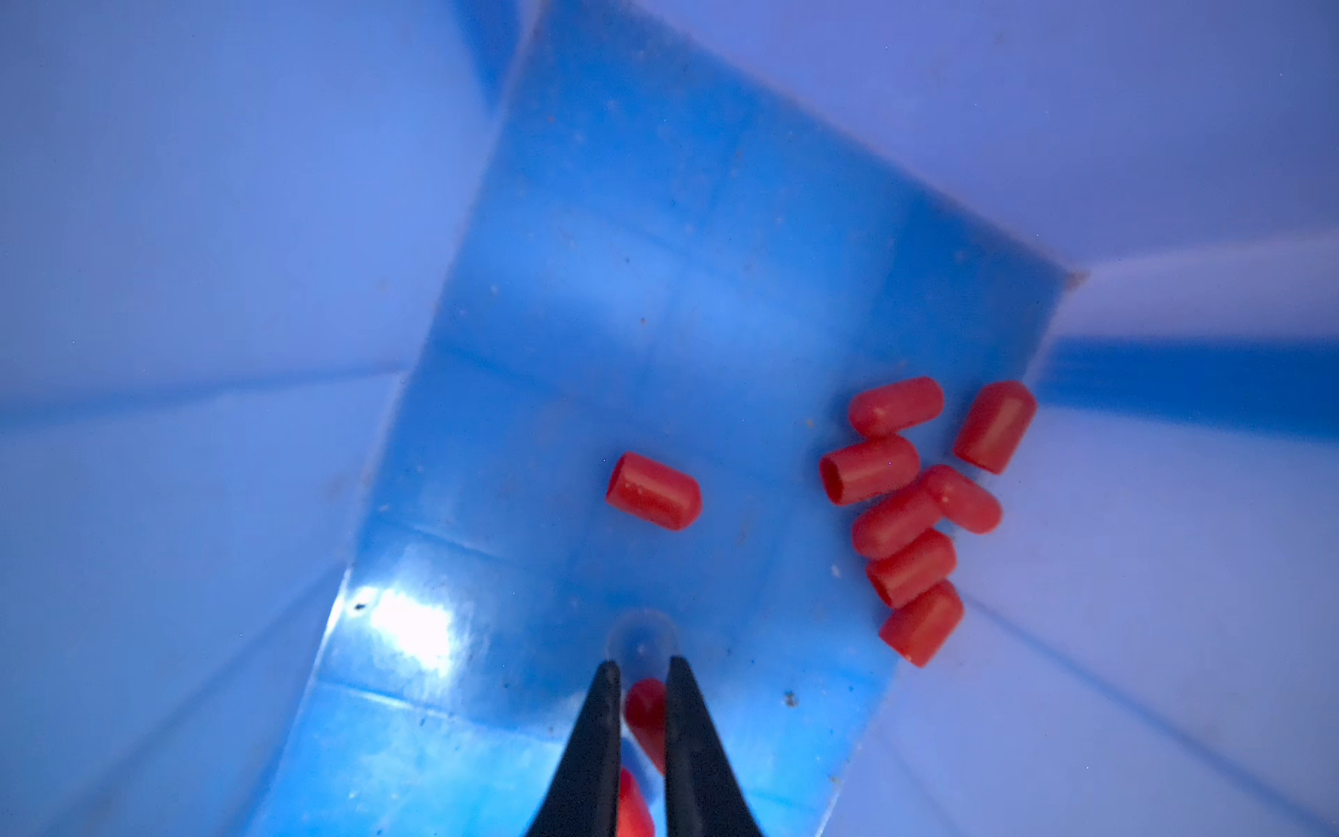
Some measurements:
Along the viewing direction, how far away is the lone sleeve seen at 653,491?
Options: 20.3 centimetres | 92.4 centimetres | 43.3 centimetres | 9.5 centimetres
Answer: 9.5 centimetres
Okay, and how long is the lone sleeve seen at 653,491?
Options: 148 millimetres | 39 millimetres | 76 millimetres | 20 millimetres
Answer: 20 millimetres
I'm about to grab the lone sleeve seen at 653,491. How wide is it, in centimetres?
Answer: 1.1 centimetres
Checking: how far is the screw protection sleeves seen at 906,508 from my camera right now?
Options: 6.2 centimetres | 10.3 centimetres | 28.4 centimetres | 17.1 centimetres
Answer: 10.3 centimetres
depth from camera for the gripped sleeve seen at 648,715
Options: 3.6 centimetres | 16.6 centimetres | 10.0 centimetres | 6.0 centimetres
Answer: 10.0 centimetres
